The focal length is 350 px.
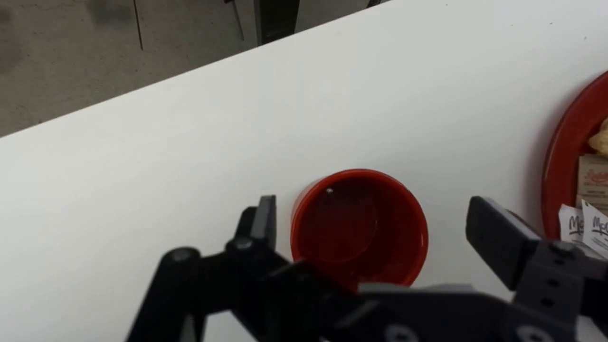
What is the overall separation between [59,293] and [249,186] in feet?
0.590

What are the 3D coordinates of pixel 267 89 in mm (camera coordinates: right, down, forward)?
(-33, -73, 307)

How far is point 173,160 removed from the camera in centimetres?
29.9

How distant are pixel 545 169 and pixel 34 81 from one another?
138.0 centimetres

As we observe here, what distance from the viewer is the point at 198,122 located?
30.1 centimetres

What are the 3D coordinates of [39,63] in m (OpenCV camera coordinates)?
(-0.850, -0.349, 1.118)

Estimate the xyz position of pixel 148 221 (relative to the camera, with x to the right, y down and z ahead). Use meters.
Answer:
(-0.133, 0.042, 0.297)

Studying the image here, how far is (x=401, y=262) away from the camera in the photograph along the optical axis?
0.249m

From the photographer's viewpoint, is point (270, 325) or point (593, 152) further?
point (593, 152)

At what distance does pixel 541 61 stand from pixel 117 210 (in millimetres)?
406

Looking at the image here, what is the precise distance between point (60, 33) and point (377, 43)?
122.1 centimetres

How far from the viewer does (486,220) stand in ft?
0.475

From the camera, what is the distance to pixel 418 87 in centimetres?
31.8

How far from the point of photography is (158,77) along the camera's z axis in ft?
3.791

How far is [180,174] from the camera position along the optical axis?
30.0 centimetres

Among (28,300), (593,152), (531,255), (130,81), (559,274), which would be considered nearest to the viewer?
(559,274)

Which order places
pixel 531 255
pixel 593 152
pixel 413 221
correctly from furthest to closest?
pixel 593 152
pixel 413 221
pixel 531 255

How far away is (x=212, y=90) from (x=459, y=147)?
0.748ft

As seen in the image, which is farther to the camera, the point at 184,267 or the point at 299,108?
the point at 299,108

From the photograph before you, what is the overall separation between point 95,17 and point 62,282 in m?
1.139

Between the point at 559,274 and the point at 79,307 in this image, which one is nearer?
the point at 559,274

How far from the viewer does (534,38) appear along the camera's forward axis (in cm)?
32.7

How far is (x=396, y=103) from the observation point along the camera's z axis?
0.316m
